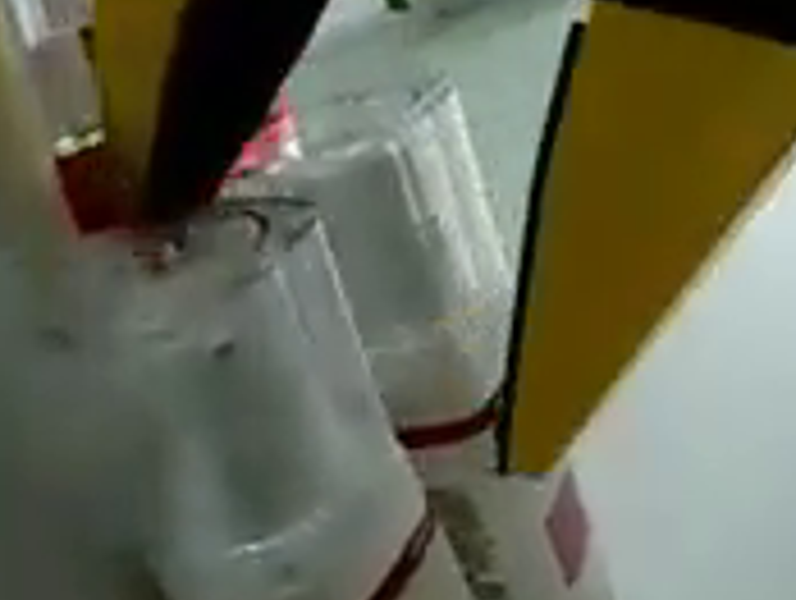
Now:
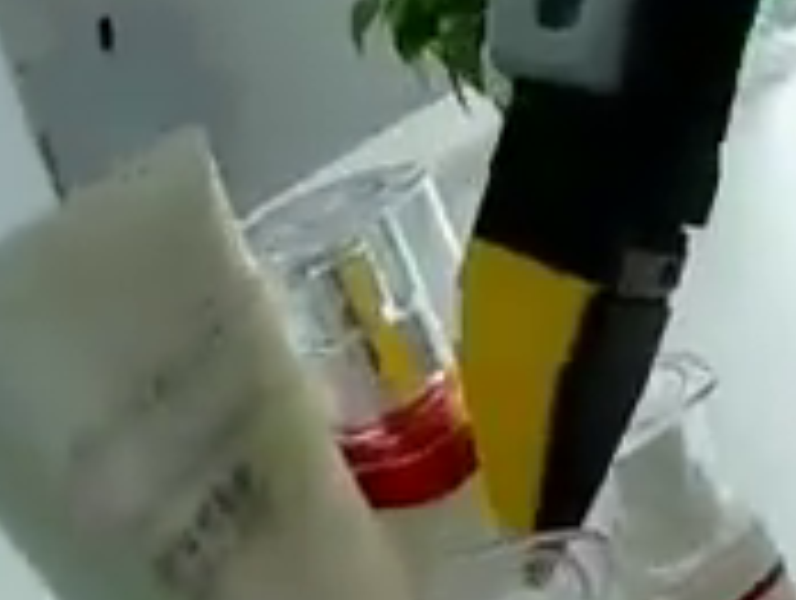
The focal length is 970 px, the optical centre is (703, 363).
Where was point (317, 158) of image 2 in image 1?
hidden
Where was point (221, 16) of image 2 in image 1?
out of view
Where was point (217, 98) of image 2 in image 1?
out of view
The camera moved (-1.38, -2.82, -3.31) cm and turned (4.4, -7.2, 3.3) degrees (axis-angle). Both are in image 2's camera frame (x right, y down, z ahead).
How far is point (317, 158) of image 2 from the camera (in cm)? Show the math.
Match in image 1: hidden, so can't triangulate
Depth by eye ≈ 278.2 cm
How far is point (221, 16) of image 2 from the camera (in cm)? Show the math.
Match in image 1: out of view, so can't triangulate
Depth by eye ≈ 261.7 cm
